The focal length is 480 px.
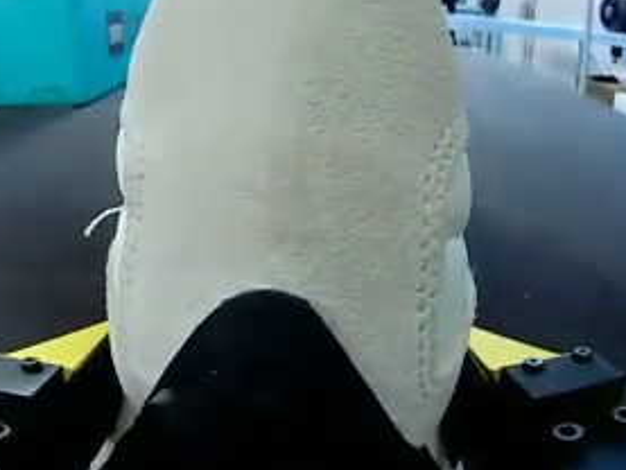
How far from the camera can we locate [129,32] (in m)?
0.560

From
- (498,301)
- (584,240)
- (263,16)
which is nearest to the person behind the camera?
(263,16)

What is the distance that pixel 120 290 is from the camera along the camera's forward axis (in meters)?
0.081

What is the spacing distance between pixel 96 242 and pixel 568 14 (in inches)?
175.37

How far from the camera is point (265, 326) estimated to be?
71 mm

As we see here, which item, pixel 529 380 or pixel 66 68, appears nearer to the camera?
pixel 529 380

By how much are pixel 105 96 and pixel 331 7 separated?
51.8 centimetres

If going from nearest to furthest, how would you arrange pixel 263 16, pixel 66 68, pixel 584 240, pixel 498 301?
pixel 263 16 → pixel 498 301 → pixel 584 240 → pixel 66 68

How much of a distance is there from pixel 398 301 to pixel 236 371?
0.028 meters

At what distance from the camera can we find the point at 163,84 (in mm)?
73

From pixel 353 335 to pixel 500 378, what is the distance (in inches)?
1.30

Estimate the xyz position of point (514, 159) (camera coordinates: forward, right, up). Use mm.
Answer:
(344, 156, 53)

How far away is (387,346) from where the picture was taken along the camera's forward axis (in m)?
0.076

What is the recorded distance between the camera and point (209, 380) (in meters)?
0.069

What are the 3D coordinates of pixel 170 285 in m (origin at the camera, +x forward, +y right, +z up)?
(0.077, -0.023, -0.009)

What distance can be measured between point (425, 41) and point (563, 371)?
0.210ft

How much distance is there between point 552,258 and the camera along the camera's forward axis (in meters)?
0.216

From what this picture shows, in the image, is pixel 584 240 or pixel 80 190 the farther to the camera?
pixel 80 190

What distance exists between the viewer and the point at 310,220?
0.073 m

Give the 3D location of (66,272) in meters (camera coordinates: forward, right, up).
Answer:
(0.194, -0.109, -0.020)

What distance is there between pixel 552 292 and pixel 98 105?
47.1 cm

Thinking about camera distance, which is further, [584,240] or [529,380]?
[584,240]

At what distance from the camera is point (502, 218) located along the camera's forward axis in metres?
0.256
